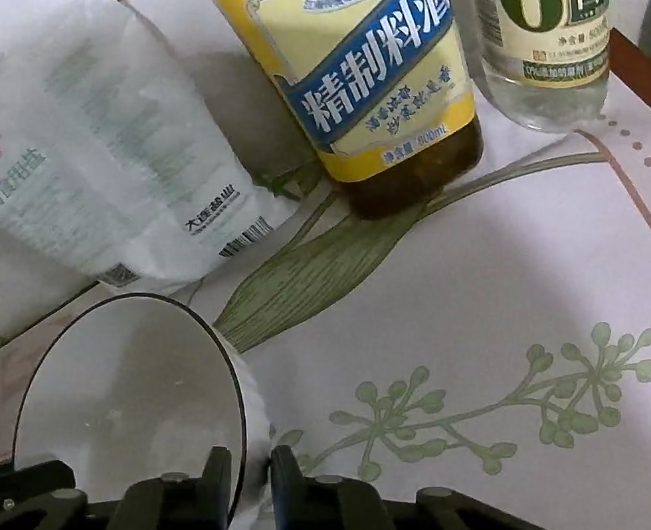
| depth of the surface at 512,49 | 188 millimeters |
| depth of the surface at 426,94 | 181 millimeters |
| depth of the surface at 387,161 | 201 millimeters |
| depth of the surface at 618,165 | 202 millimeters |
